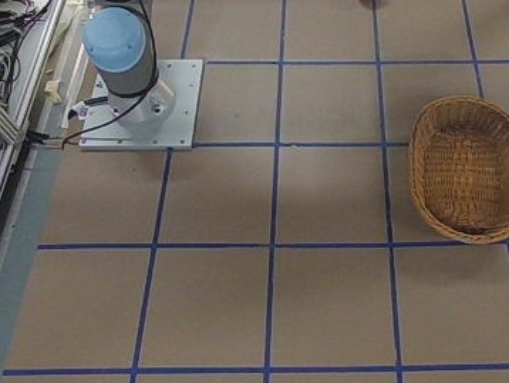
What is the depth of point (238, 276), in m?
1.03
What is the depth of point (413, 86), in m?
1.26
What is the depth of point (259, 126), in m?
1.20
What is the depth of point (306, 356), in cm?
95.6
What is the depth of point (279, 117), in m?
1.22
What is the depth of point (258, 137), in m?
1.19
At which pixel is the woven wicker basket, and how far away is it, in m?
(471, 170), 1.124 m
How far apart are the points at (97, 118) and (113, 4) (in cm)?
26.8
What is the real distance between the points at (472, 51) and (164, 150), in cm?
78.1
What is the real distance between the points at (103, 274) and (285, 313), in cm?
37.1
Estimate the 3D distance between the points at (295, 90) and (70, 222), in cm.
57.1
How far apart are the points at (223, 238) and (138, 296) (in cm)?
19.5
